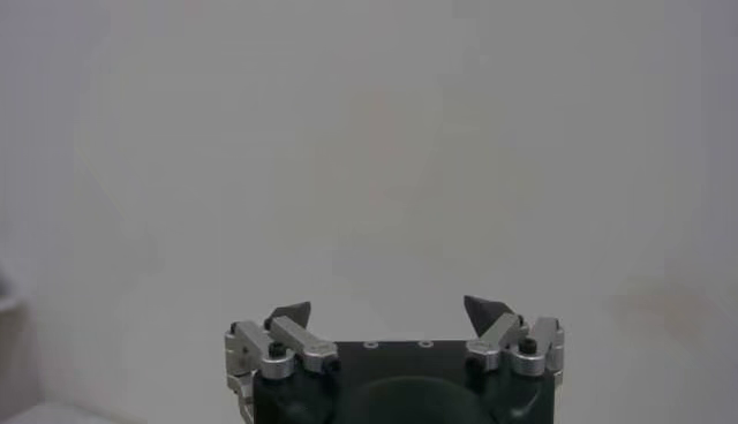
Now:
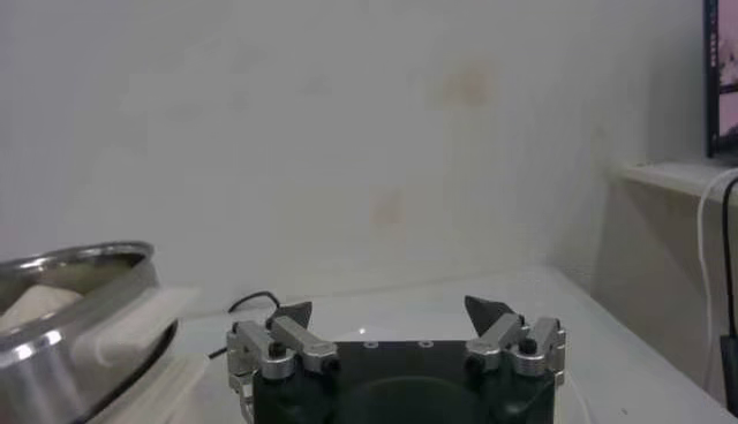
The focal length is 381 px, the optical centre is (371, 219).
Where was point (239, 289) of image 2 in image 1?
out of view
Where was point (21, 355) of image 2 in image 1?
out of view
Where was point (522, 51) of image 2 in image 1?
out of view
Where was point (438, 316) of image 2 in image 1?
out of view
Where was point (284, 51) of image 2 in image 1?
[419, 205]
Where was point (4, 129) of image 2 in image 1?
[143, 222]
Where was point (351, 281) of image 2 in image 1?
out of view
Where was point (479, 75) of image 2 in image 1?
[699, 294]
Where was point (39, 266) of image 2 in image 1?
out of view
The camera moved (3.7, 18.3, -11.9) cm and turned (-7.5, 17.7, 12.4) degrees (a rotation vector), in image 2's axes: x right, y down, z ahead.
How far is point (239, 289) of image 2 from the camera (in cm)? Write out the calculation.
In image 1: out of view, so can't triangulate
Estimated depth ~ 69.5 cm
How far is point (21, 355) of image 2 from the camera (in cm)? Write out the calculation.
In image 1: out of view, so can't triangulate
Estimated depth ~ 21.5 cm
